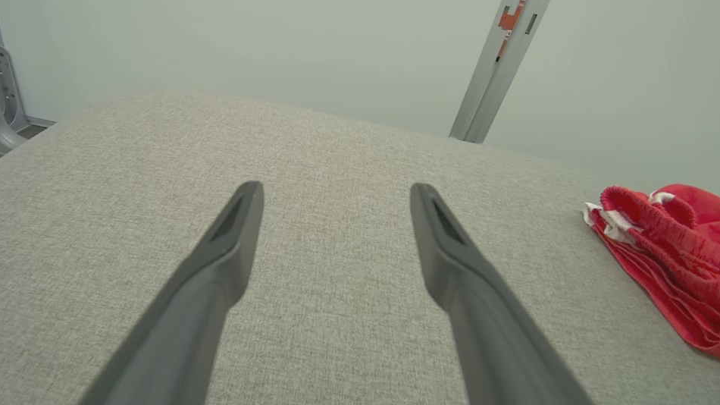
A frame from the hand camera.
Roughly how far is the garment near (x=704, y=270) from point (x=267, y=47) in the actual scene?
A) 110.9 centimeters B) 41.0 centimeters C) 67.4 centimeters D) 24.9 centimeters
C
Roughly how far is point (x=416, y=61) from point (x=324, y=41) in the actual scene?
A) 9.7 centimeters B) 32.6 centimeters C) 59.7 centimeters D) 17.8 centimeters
D
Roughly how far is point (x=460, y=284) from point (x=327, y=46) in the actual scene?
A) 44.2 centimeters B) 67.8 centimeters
B
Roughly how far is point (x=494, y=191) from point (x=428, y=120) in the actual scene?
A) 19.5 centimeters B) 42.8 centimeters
B
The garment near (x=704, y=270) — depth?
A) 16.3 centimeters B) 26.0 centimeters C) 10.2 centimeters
B
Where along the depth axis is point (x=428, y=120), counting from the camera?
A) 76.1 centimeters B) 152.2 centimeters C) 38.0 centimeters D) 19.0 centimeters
A
